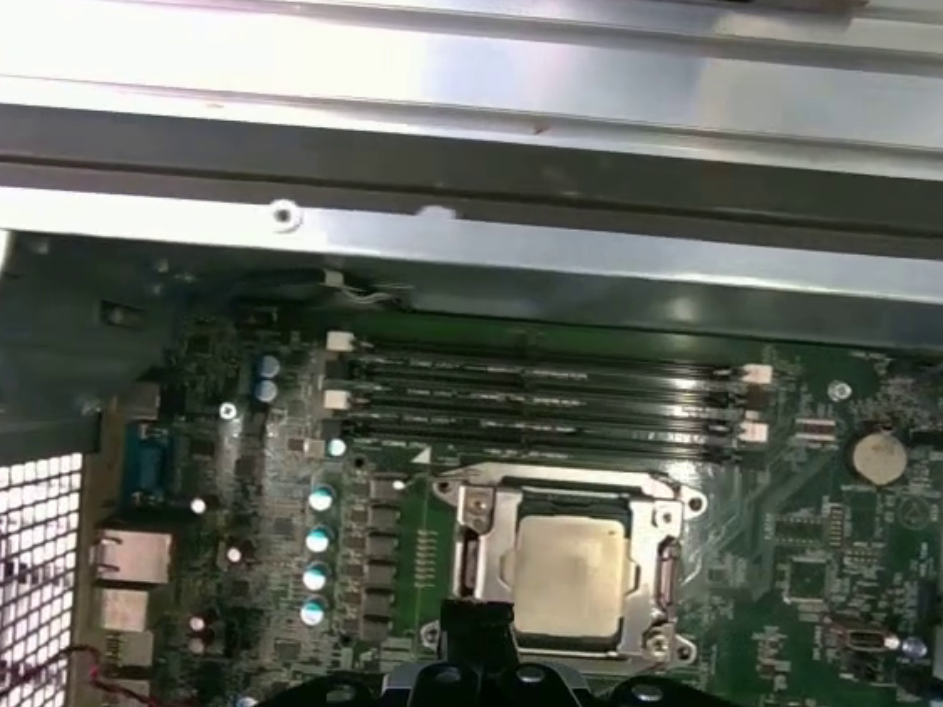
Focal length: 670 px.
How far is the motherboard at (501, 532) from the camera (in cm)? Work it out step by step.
Actual size ≈ 30.0 cm
Edge pixels: (110, 528), (939, 537)
Size in the image = √((939 - 110)² + (537 - 528)²) = 829 px
Depth = focal length × actual size / size in the image = 670 × 30.0 / 829 = 24.2 cm
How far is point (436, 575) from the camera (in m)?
0.246
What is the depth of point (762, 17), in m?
0.275
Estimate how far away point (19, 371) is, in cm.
13.8
